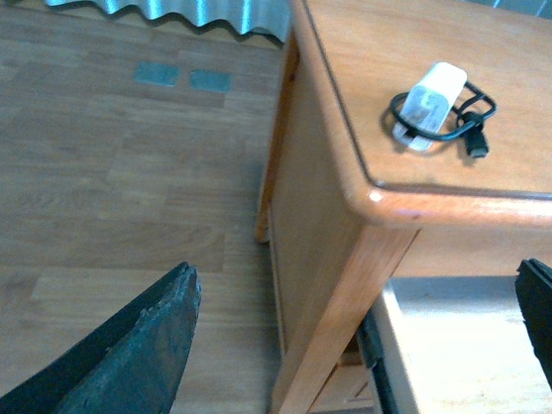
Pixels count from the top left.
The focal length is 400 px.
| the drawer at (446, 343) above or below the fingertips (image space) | below |
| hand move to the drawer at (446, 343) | right by 5 in, down by 10 in, forward by 7 in |
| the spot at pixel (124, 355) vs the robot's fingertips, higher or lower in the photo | lower |
